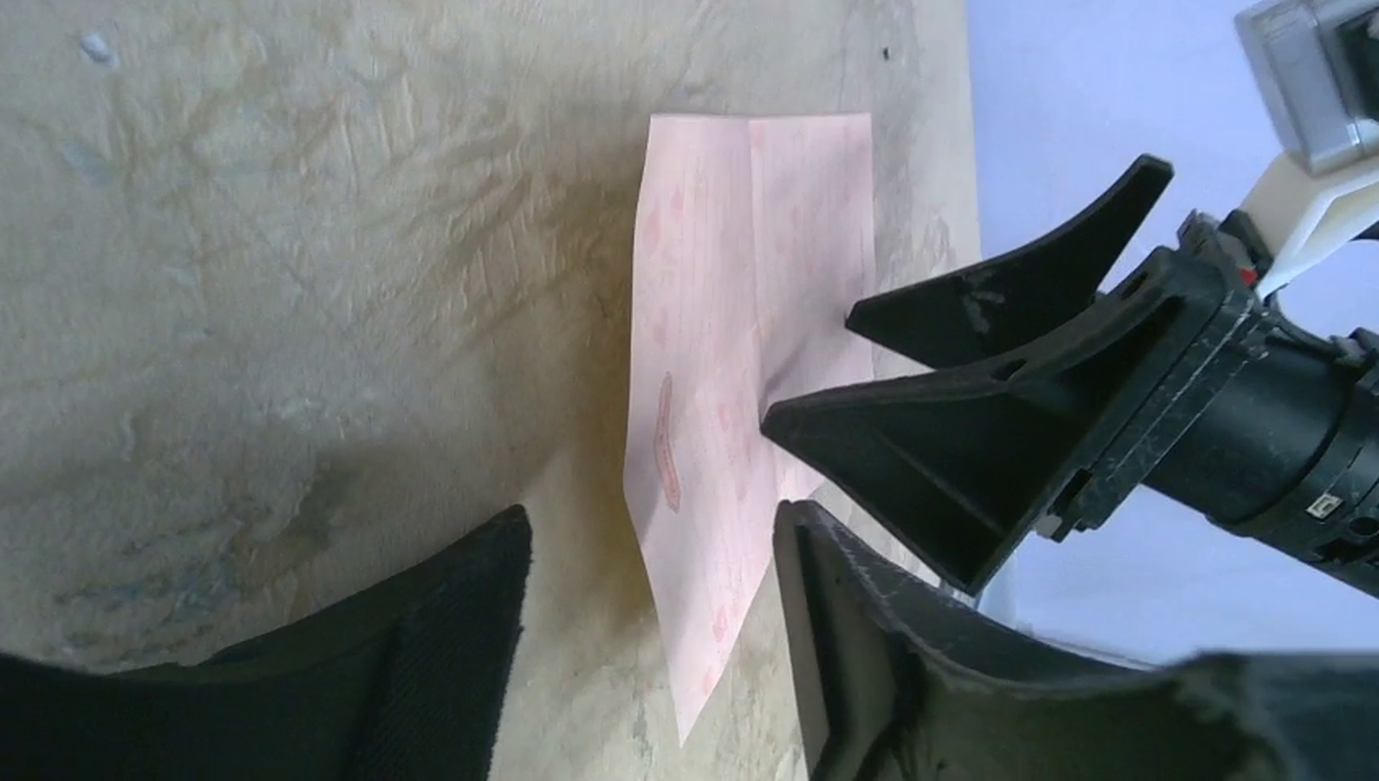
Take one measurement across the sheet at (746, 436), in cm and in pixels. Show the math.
Physical size: about 17.1 cm
Endpoints: (738, 632), (761, 119)
Size in pixels = sqrt((761 - 738)^2 + (632 - 119)^2) = 514 px
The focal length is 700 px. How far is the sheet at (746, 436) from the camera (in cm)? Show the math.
Distance = focal length * physical size / size in pixels = 700 * 17.1 / 514 = 23.3 cm
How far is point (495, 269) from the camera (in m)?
0.141
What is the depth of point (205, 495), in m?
0.099
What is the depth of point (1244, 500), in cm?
18.7
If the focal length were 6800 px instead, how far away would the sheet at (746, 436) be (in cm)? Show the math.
Distance = focal length * physical size / size in pixels = 6800 * 17.1 / 514 = 226.2 cm
